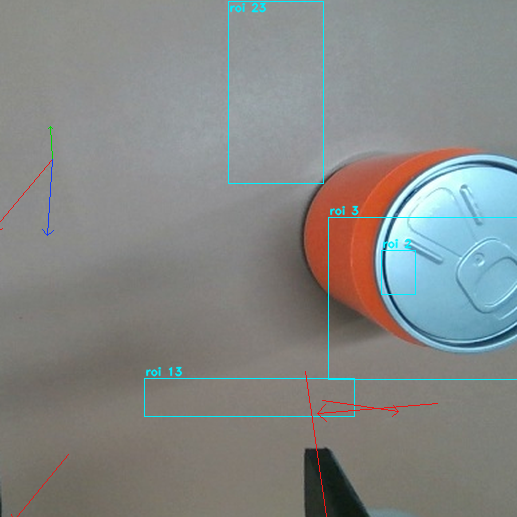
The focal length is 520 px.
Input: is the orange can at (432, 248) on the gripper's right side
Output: Yes.
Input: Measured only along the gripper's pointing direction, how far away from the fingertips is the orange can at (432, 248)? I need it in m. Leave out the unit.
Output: 0.267
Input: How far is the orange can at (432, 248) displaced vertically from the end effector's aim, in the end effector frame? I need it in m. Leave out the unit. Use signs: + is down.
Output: -0.046
